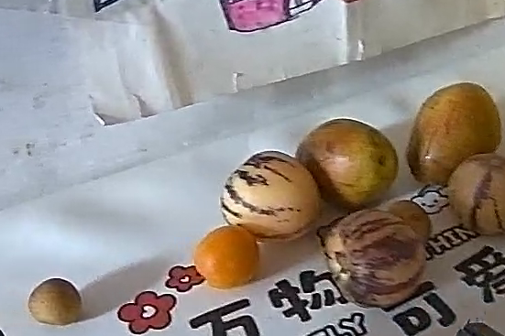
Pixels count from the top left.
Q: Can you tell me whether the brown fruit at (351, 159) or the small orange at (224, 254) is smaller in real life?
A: The small orange.
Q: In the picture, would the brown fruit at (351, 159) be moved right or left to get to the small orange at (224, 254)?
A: Left.
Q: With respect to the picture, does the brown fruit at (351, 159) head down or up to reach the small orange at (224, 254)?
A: Down.
